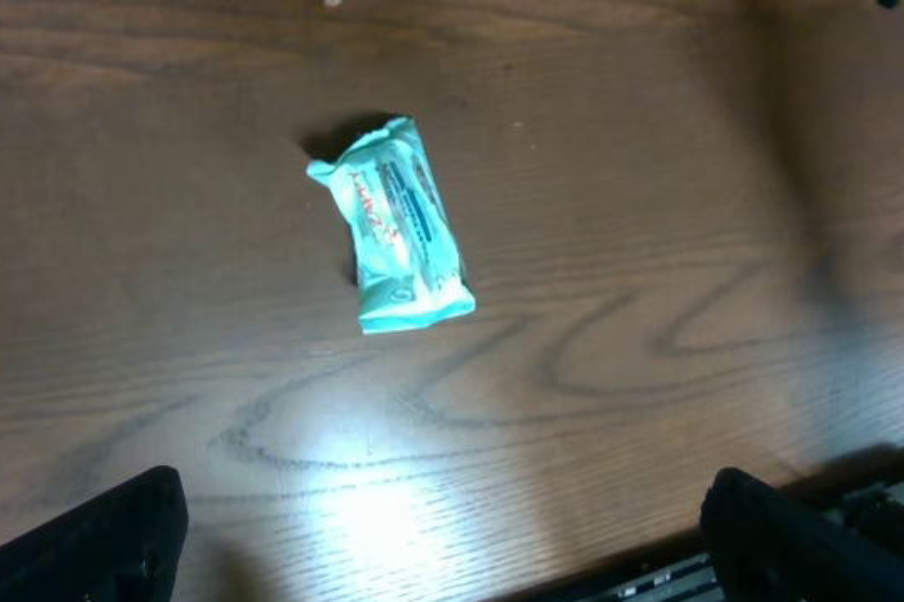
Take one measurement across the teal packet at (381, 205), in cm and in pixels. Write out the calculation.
Physical span ~ 11.8 cm
Edges: (357, 134), (424, 327)
Apparent span = sqrt((424 - 357)**2 + (327 - 134)**2) = 204 px
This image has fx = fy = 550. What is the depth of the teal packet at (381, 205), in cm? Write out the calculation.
Distance from the camera = focal length * physical span / apparent span = 550 * 11.8 / 204 = 31.8 cm
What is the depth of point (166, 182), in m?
0.310
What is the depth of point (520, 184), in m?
0.366
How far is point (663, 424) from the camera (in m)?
0.417
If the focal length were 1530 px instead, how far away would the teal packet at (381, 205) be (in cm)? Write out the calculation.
Distance from the camera = focal length * physical span / apparent span = 1530 * 11.8 / 204 = 88.5 cm
